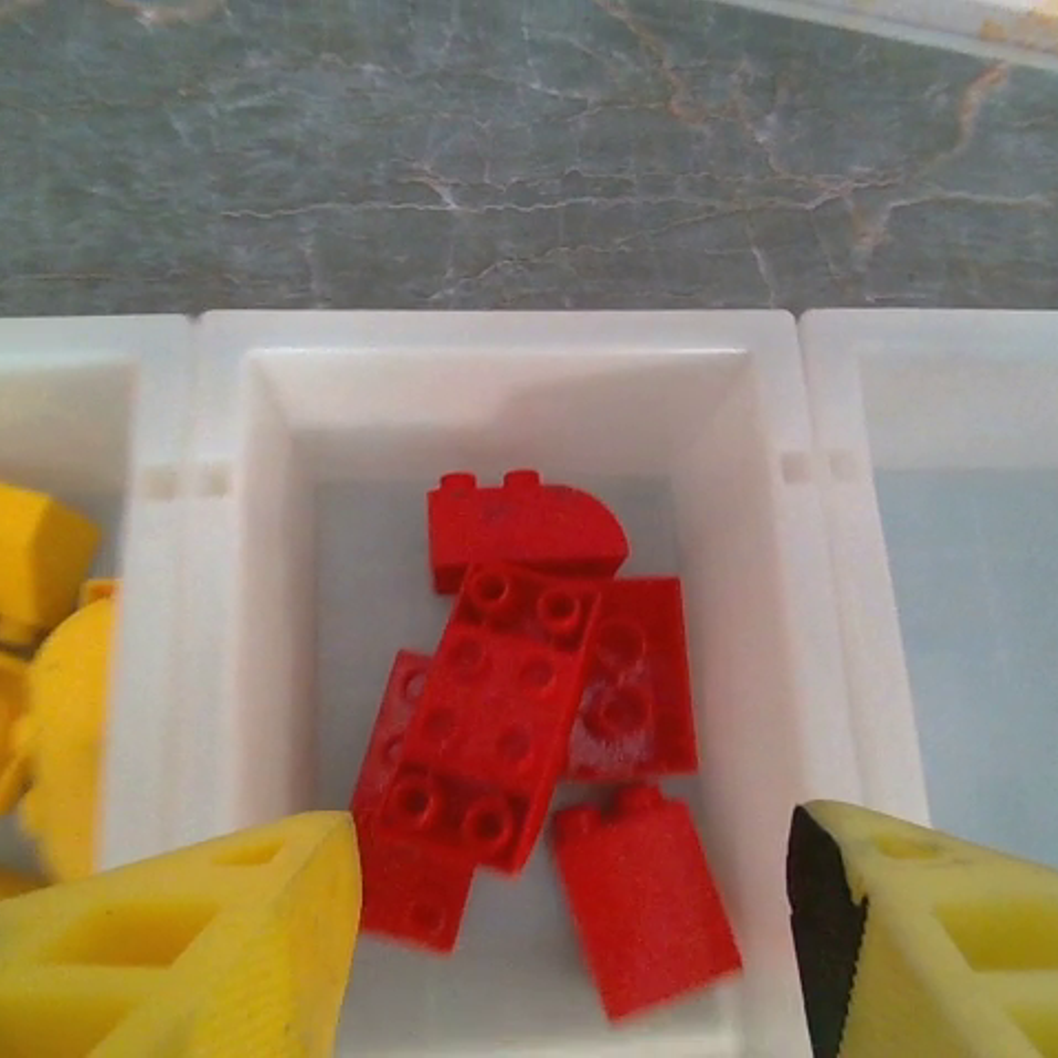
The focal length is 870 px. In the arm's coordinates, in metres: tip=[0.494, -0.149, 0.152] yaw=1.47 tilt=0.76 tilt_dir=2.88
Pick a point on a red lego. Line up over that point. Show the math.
Red lego: at (557, 529)
Going straight down, the gripper lands at: (508, 827)
Error right in the image ≈ 0.012 m
Error up in the image ≈ 0.067 m
Image right, in the arm's axes = (cos(yaw), sin(yaw)) = (cos(1.47), sin(1.47)) = (0.101, 0.995)
Image up, in the arm's axes = (-sin(yaw), cos(yaw)) = (-0.995, 0.101)
Move = error right * image right + error up * image up = 0.012 * (0.101, 0.995) + 0.067 * (-0.995, 0.101) = (-0.065, 0.019) m
New position = tip + move = (0.494, -0.149) + (-0.065, 0.019) = (0.429, -0.130) m
Length of the move = sqrt((-0.065)^2 + 0.019^2) = 0.068 m
Lined up before moving (within 0.02 m)? 0.068 >= 0.02, so no
